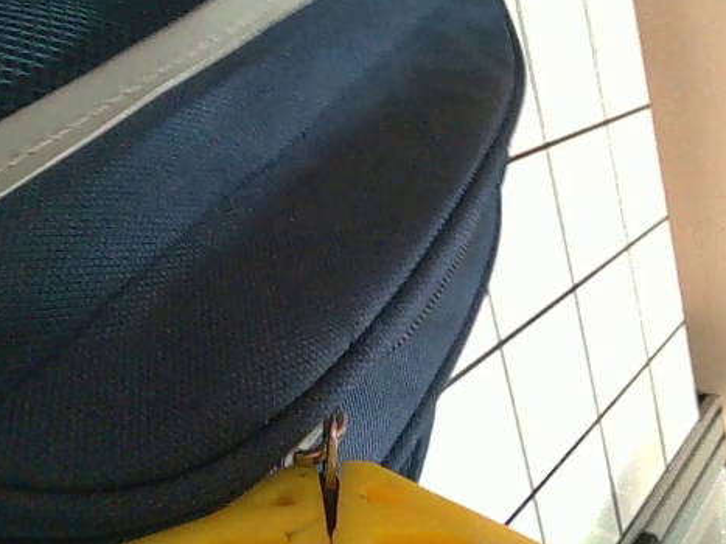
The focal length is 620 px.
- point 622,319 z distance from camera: 49.3 cm.
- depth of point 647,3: 56.4 cm.
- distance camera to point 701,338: 63.3 cm.
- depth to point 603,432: 46.3 cm.
